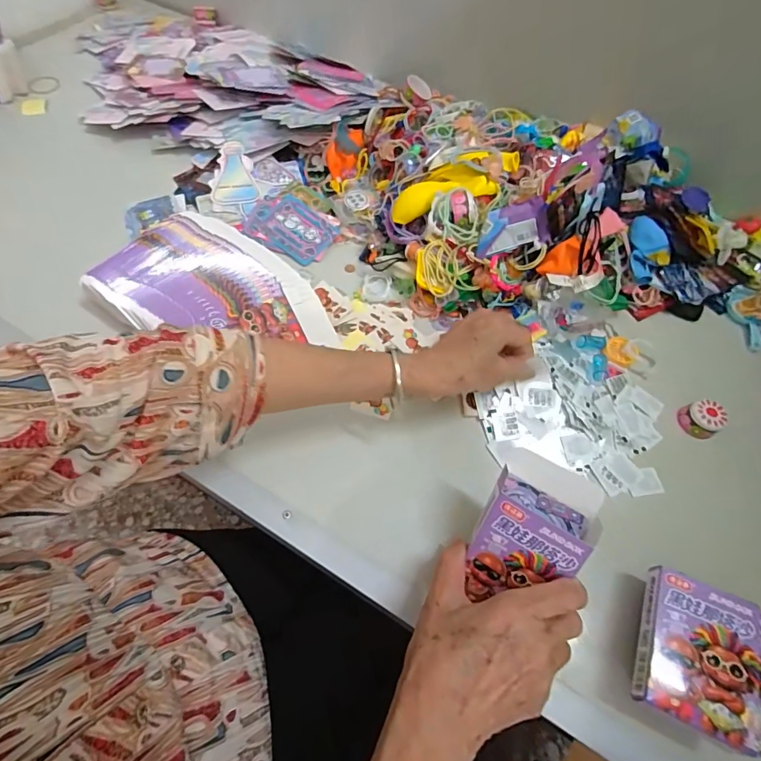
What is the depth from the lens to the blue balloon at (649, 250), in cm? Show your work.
Opposite edges: (646, 215), (649, 284)
Physical size parallel to the image plane ~ 7.7 cm
Size in pixels = sqrt((649 - 646)**2 + (284 - 215)**2) = 69 px
Focal length ~ 440 px
Depth = focal length * physical size / size in pixels = 440 * 7.7 / 69 = 49.1 cm
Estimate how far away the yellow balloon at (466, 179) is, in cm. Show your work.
Opposite edges: (393, 202), (519, 161)
Physical size parallel to the image plane ~ 14.3 cm
Size in pixels = sqrt((519 - 393)**2 + (202 - 161)**2) = 133 px
Depth = focal length * physical size / size in pixels = 440 * 14.3 / 133 = 47.3 cm
